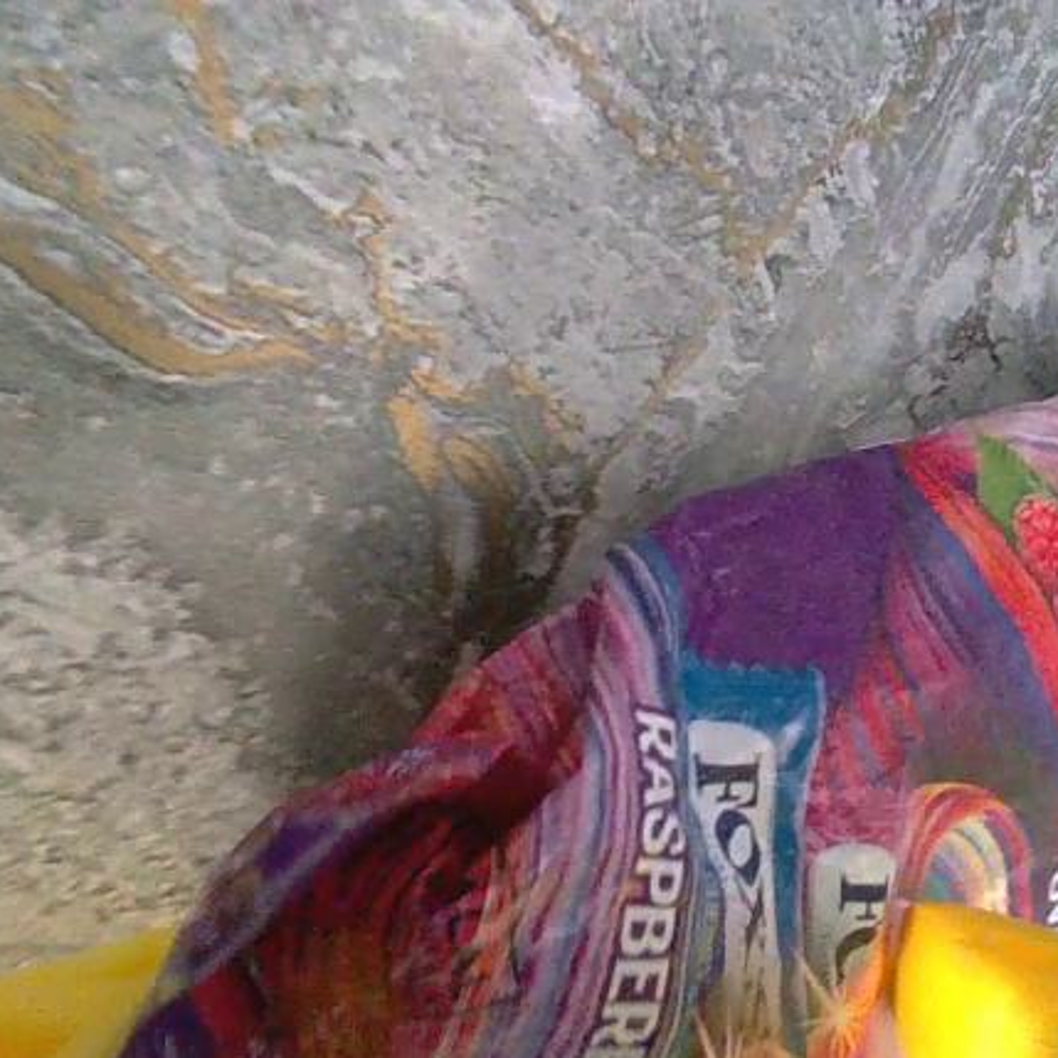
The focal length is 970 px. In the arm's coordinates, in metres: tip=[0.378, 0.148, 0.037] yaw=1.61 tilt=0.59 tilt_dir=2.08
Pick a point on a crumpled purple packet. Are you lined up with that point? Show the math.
Crumpled purple packet: at (817, 815)
Where the gripper would land: (583, 957)
Gap right in the image ≈ 0.013 m
Gap up in the image ≈ 0.019 m
Image right, in the arm's axes = (cos(yaw), sin(yaw)) = (cos(1.61), sin(1.61)) = (-0.039, 0.999)
Image up, in the arm's axes = (-sin(yaw), cos(yaw)) = (-0.999, -0.039)
Move = gap right × image right + gap up × image up = 0.013 × (-0.039, 0.999) + 0.019 × (-0.999, -0.039) = (-0.019, 0.012) m
Target = tip + move = (0.378, 0.148) + (-0.019, 0.012) = (0.359, 0.160) m
Distance to move = √((-0.019)² + 0.012²) = 0.022 m
Lined up (within 0.02 m)? 0.022 ≥ 0.02, so no
